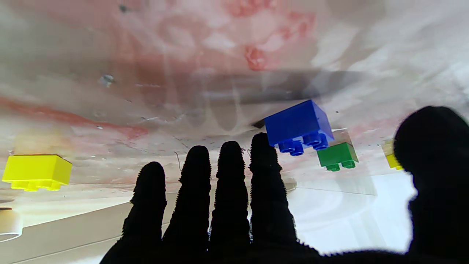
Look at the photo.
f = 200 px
Seen from the camera, in which direction would pushing the yellow brick at pixel (34, 172) sideways never bring it nearer to the small blue brick at pixel (298, 127): right or left? Answer: left
To reach the small blue brick at pixel (298, 127) starting at the yellow brick at pixel (34, 172), which would be the wrong way to move in the image, right or left? Answer: left
Suppose the wrist-camera picture is spun 180 degrees. Of the yellow brick at pixel (34, 172) or the small blue brick at pixel (298, 127), which ends up closer to the image's top? Answer: the yellow brick
Which vertical rule-of-thirds line is the separate green brick at pixel (339, 153) nearer to: left or right? Answer: right
